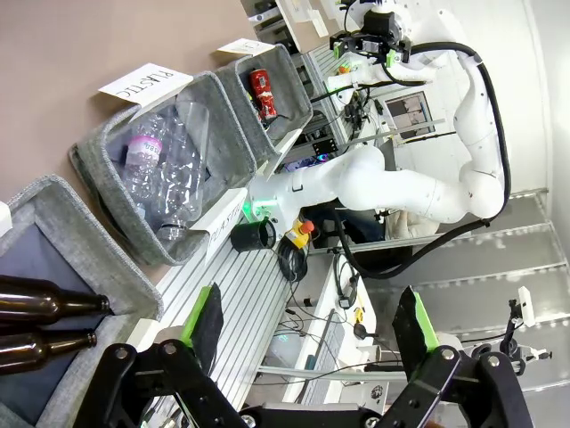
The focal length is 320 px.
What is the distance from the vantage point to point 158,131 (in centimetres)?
52.4

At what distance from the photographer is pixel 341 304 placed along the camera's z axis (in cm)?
118.7

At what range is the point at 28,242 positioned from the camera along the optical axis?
313 millimetres

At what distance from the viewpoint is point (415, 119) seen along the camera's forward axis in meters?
2.172

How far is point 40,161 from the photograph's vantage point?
0.342 meters

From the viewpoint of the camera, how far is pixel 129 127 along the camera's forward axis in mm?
468

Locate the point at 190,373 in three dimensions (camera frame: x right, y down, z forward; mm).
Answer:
(-29, 46, 87)

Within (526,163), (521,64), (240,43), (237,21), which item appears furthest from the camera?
(526,163)

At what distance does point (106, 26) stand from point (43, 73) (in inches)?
6.45

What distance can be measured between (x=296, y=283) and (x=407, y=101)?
5.433ft

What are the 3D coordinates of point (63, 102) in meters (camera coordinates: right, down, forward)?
(-0.325, -0.170, 0.374)

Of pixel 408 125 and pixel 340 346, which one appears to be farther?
pixel 408 125

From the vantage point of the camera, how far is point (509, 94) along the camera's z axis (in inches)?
89.63

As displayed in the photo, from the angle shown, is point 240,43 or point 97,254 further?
point 240,43

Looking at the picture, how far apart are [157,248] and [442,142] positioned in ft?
9.983

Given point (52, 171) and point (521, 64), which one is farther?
point (521, 64)

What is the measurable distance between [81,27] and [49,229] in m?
0.339

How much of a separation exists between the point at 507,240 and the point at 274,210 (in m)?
2.779

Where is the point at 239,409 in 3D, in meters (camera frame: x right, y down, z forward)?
(-0.129, 0.533, 0.790)

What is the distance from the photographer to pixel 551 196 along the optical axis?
2.464 meters

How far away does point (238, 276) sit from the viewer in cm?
89.4

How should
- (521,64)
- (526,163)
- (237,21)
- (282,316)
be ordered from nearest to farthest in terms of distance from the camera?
(237,21) → (282,316) → (521,64) → (526,163)

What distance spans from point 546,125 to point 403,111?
1629 mm
